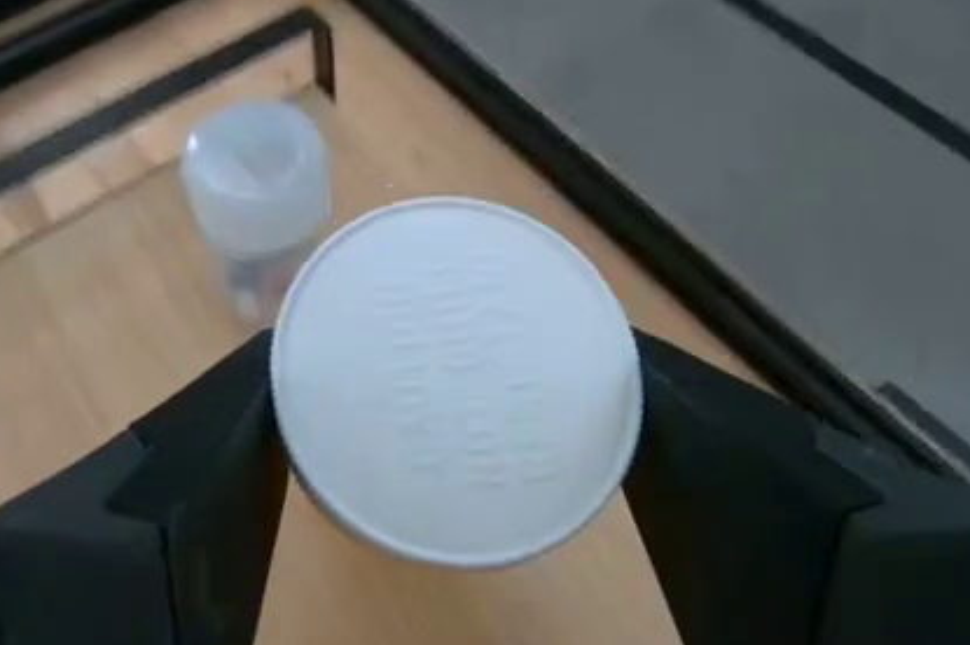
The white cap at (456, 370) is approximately 4.3cm in width.
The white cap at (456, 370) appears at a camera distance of 9.0cm.
